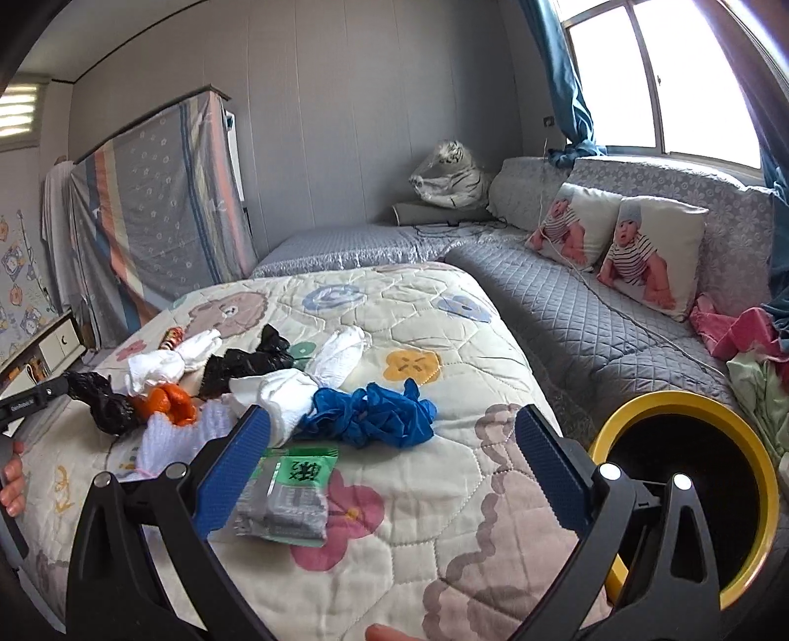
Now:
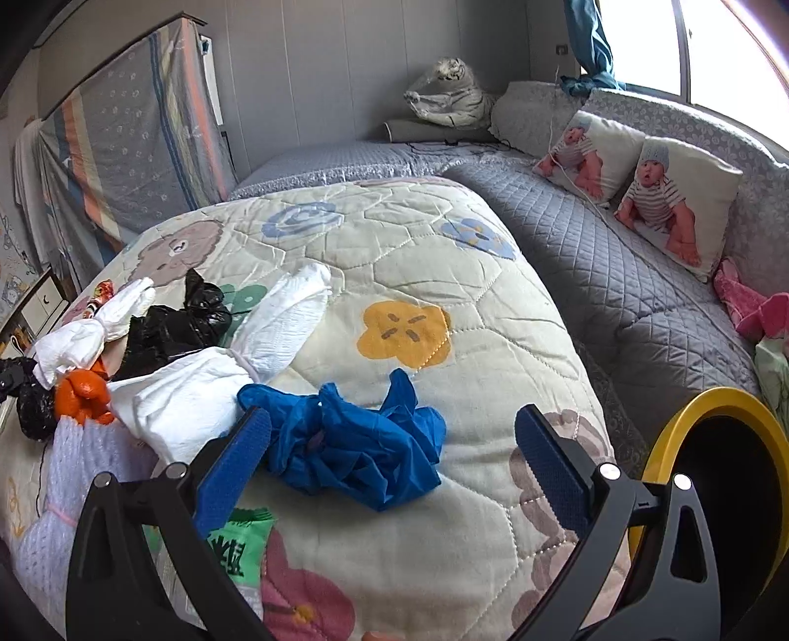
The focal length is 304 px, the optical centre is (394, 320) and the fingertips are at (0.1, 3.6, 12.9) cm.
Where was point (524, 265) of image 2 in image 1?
[498, 326]
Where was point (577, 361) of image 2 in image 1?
[532, 383]
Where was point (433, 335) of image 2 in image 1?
[430, 368]
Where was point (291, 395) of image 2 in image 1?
[347, 393]
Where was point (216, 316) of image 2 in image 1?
[285, 357]
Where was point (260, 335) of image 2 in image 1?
[324, 364]
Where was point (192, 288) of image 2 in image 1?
[266, 337]
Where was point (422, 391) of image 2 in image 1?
[423, 395]
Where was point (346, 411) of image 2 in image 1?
[383, 391]
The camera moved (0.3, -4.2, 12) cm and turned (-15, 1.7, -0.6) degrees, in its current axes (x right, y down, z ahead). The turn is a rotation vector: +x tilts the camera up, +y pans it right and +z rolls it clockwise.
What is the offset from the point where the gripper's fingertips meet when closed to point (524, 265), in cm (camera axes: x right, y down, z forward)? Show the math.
Match in image 1: (498, 326)
Lens distortion: too large to triangulate
Estimated depth ~ 28.3 cm
Right of the camera ~ 13.1 cm
Down from the camera ~ -5.6 cm
From the fingertips = (right, down, depth) - fingertips = (13.1, -5.6, 28.3) - (0.1, 3.6, 12.9) = (13.0, -9.2, 15.4) cm
Would the fingertips close on that exact spot? no
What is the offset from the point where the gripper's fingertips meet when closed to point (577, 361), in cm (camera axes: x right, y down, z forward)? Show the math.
Match in image 1: (532, 383)
Lens distortion: too large to triangulate
Estimated depth ~ 19.4 cm
Right of the camera ~ 13.6 cm
Down from the camera ~ 3.1 cm
From the fingertips = (right, down, depth) - fingertips = (13.6, 3.1, 19.4) - (0.1, 3.6, 12.9) = (13.5, -0.5, 6.5) cm
Would the fingertips close on that exact spot? no
